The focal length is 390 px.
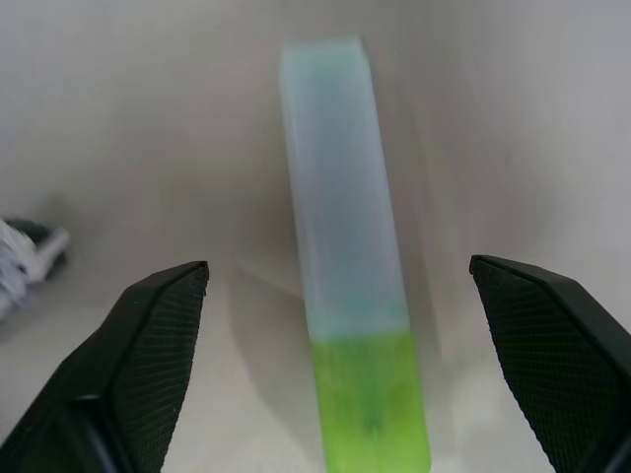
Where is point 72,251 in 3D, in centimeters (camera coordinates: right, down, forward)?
(-6.3, 0.4, 10.2)

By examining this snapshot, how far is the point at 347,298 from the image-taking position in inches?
3.62

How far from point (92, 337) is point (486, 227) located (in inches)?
3.81

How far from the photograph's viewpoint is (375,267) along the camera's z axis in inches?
3.73

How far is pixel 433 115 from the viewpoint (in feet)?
0.359

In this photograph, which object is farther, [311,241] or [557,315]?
[311,241]

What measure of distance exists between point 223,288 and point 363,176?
0.154 ft

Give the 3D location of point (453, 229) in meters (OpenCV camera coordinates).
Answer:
(0.039, -0.002, 0.106)

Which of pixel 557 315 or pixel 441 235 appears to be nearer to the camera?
pixel 557 315

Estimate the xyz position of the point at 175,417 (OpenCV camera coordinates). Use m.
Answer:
(-0.027, 0.036, 0.077)

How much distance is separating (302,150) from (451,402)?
7.6 centimetres

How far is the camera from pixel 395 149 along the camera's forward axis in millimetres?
108

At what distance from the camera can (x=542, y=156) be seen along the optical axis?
10.9 centimetres

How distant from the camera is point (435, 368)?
101 mm

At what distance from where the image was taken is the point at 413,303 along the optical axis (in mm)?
104

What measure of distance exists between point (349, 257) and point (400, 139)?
0.126 feet

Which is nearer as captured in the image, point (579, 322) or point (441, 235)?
point (579, 322)

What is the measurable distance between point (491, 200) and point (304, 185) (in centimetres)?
5.3

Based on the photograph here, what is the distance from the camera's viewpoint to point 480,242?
0.106m

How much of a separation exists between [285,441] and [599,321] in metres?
0.077

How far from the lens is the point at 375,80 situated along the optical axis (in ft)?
0.356
